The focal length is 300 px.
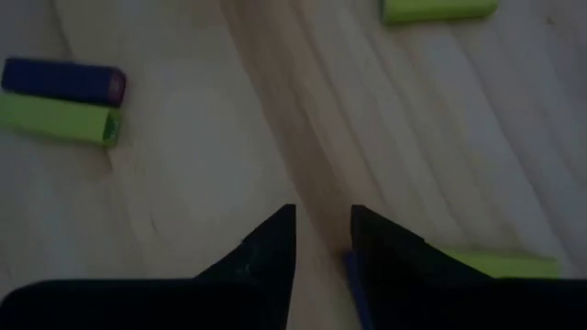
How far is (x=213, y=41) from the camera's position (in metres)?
0.21

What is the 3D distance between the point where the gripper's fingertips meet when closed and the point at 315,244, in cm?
8.7

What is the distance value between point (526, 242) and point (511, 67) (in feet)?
0.39

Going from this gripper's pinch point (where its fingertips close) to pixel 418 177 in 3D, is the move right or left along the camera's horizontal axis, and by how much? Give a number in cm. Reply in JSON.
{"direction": "right", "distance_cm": 7.0}

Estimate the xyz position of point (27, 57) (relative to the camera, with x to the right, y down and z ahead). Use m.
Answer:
(-0.195, -0.080, 0.214)

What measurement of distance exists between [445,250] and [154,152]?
0.655 ft

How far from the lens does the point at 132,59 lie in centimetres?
21.1

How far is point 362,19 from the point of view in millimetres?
210

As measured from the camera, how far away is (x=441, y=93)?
20.2 centimetres

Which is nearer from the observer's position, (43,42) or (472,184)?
(472,184)

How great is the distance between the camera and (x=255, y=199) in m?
0.20

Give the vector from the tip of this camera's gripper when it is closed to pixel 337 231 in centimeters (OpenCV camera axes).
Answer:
(1.6, 2.3, 8.2)

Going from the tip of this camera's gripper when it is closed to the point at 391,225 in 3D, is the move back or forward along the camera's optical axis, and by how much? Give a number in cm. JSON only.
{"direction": "back", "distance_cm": 2.2}

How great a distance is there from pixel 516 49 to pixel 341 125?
13.4 centimetres

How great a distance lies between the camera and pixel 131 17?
216 millimetres

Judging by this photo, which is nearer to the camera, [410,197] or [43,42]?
[410,197]

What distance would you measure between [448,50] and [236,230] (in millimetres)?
189

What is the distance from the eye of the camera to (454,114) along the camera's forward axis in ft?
0.65

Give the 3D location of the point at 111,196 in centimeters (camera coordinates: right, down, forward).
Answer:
(-12.4, 2.0, 19.9)

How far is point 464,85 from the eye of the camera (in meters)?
0.20

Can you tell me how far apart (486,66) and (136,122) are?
245mm

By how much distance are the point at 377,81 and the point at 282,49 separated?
0.07 metres

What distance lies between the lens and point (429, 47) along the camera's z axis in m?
0.21

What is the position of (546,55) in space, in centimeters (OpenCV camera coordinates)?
(17.2, -7.7, 20.3)
